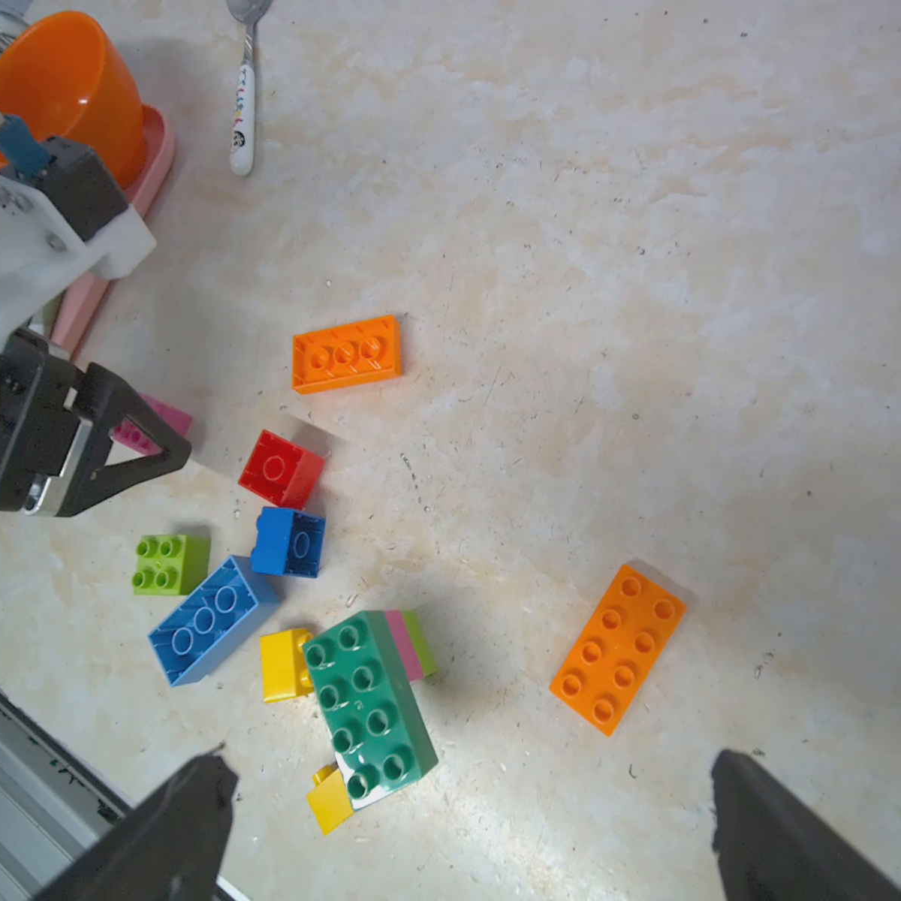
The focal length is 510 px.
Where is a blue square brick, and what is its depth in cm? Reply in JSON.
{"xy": [290, 541], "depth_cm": 25.8}
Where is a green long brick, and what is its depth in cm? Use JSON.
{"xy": [369, 694], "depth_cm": 19.9}
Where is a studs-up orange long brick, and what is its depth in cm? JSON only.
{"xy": [617, 649], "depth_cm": 22.0}
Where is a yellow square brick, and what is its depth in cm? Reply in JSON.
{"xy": [284, 664], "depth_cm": 25.5}
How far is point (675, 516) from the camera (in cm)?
23.4
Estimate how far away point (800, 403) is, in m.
0.229
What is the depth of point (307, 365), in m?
0.294
